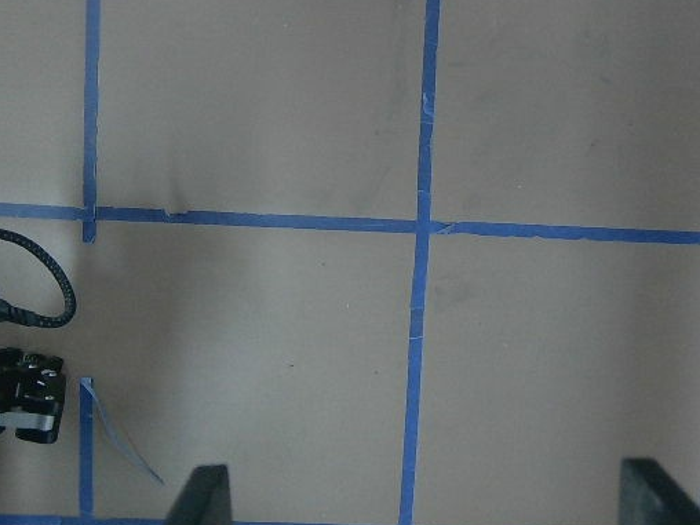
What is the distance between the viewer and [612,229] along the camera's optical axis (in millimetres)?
476

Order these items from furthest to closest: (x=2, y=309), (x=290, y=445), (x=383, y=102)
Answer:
(x=290, y=445) → (x=383, y=102) → (x=2, y=309)

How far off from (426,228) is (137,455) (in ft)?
0.921

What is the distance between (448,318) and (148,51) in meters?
0.294

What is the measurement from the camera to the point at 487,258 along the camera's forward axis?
1.572ft

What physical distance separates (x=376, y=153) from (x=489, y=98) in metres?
0.092

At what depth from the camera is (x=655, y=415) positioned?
0.493 m

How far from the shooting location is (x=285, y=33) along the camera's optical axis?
0.459 m

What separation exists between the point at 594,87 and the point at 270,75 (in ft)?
0.779

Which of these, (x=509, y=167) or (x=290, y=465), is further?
(x=290, y=465)

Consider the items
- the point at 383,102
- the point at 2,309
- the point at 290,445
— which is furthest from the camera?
the point at 290,445

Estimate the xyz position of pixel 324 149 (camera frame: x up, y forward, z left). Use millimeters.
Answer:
(83, 470, 19)

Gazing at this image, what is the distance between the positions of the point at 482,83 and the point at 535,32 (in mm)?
53

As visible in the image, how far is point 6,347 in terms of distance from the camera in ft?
1.600

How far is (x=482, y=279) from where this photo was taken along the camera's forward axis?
1.578ft

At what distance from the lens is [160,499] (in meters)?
0.505

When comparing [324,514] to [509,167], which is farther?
[324,514]

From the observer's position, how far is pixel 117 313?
1.595 ft

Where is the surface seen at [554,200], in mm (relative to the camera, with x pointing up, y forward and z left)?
(46, 473, -153)

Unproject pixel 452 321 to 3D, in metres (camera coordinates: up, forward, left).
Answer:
(-0.045, 0.485, -0.078)

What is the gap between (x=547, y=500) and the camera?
0.503 metres

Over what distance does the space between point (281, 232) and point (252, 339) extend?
8.4 cm
